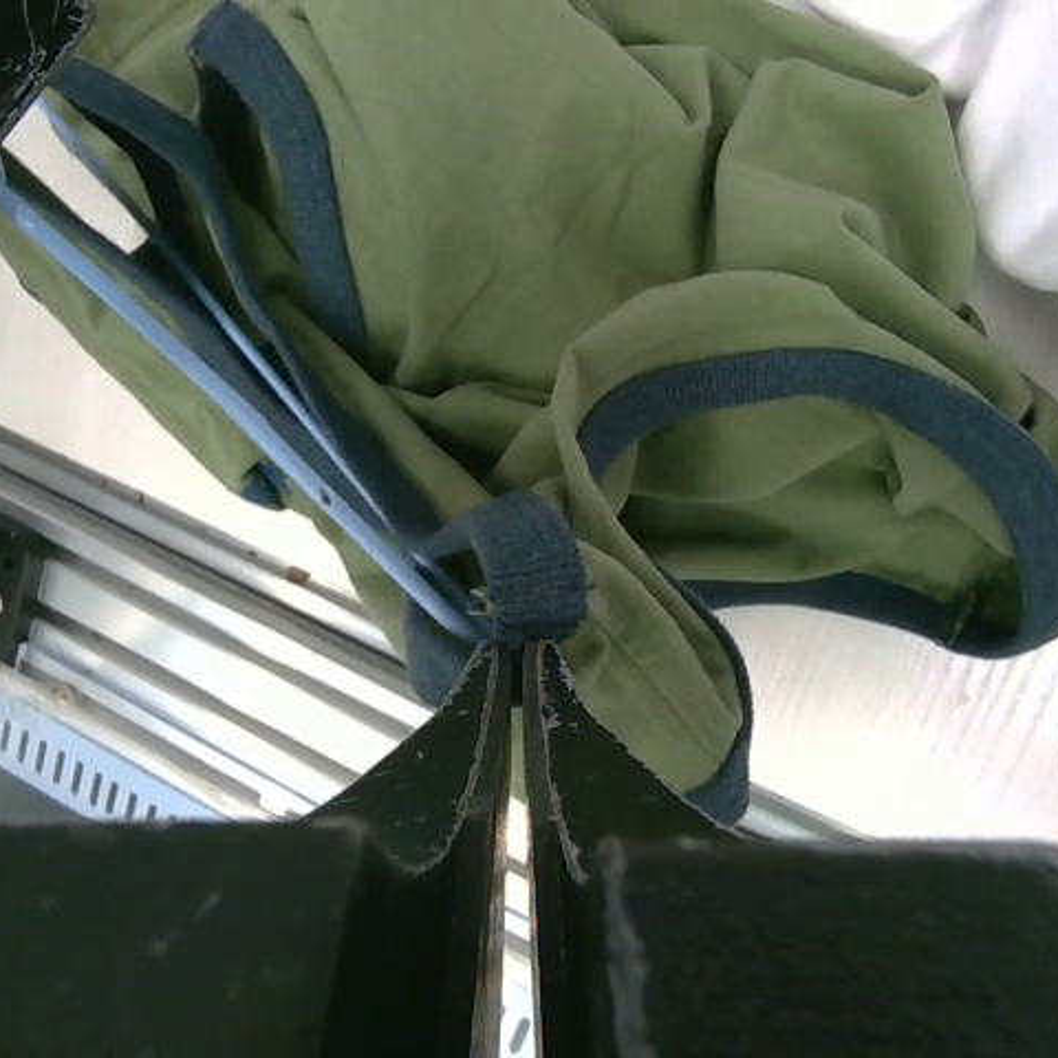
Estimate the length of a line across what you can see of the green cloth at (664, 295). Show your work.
Real span ≈ 16.2 cm
Endpoints: (382, 439), (952, 150)
Span in pixels = √((952 - 382)² + (439 - 150)²) = 639 px
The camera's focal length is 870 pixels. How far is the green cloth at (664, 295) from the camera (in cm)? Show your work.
Depth = focal length · real span / span in pixels = 870 · 16.2 / 639 = 22.1 cm
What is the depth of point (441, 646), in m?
0.169
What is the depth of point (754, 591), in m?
0.286
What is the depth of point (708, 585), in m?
0.289
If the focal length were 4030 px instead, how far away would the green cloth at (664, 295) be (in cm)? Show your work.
Depth = focal length · real span / span in pixels = 4030 · 16.2 / 639 = 102.2 cm
